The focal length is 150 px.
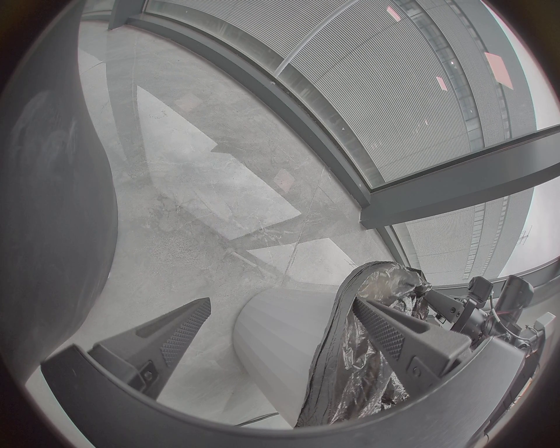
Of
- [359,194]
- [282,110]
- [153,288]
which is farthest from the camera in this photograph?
[359,194]

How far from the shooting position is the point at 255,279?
0.288m

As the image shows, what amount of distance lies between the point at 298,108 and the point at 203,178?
0.402m

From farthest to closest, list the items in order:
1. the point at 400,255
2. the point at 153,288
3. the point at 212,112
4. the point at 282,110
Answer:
the point at 400,255, the point at 282,110, the point at 212,112, the point at 153,288

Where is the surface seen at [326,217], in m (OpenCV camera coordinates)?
(0.143, -0.026, 0.462)

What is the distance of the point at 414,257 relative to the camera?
33.81 inches

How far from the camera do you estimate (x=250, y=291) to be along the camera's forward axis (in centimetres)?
27.7

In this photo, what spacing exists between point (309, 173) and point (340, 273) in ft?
1.091

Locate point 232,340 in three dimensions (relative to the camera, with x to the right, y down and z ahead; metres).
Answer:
(-0.090, 0.213, 0.233)

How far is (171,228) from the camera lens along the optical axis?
216 mm

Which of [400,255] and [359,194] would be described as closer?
[359,194]

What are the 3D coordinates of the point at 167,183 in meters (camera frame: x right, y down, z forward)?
(-0.198, -0.074, 0.221)

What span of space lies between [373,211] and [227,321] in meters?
0.619

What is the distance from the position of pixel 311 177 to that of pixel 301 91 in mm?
303

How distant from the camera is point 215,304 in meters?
0.234

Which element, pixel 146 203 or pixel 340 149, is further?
pixel 340 149

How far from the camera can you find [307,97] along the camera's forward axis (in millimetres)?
410

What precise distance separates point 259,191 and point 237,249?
0.137m

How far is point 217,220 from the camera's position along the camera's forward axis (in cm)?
26.6

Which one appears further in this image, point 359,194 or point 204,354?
point 359,194

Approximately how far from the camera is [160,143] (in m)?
0.216

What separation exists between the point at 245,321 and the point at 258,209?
219 millimetres

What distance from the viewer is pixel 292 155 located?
0.423 metres
